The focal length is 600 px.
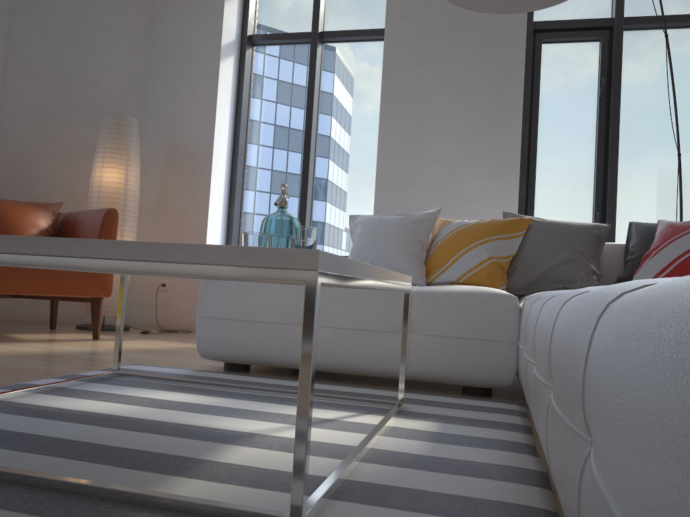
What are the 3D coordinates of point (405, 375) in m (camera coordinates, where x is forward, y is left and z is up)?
(1.96, -0.20, -0.38)

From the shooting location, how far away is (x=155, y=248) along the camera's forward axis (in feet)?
3.30

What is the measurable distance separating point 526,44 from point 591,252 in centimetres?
221

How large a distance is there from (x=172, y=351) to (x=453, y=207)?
212cm

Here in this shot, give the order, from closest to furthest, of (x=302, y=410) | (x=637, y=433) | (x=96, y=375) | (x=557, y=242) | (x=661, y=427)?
(x=661, y=427)
(x=637, y=433)
(x=302, y=410)
(x=96, y=375)
(x=557, y=242)

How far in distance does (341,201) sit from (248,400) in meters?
3.10

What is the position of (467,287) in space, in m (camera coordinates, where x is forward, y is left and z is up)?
(2.41, -0.50, -0.12)

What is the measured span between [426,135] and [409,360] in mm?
2320

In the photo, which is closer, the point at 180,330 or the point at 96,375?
the point at 96,375

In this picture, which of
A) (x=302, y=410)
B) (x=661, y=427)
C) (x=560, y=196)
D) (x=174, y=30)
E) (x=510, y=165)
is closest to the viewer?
(x=661, y=427)

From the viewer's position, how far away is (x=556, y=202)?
4.45 metres

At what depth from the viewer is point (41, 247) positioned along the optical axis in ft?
3.47

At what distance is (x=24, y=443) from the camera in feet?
4.21

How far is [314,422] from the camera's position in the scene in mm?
1660

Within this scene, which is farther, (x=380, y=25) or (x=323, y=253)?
(x=380, y=25)

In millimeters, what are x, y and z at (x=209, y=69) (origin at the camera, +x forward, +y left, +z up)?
(4706, 1064, 1494)

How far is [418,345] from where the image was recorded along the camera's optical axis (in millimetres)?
2337

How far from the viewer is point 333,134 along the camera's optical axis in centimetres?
491

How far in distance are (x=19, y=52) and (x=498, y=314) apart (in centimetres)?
403

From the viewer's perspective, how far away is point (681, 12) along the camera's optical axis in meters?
4.33

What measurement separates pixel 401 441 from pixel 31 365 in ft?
5.59

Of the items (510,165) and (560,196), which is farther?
(560,196)

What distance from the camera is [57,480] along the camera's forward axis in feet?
3.34
